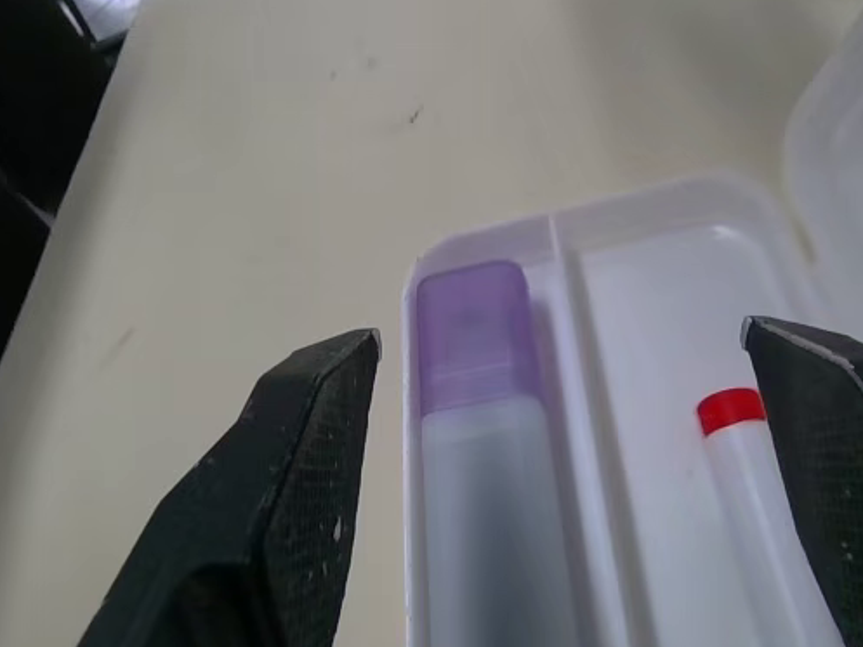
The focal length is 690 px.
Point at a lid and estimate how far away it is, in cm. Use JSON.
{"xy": [478, 358], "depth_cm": 14.9}
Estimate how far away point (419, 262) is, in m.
0.176
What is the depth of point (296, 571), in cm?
6.6
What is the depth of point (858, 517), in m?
0.073
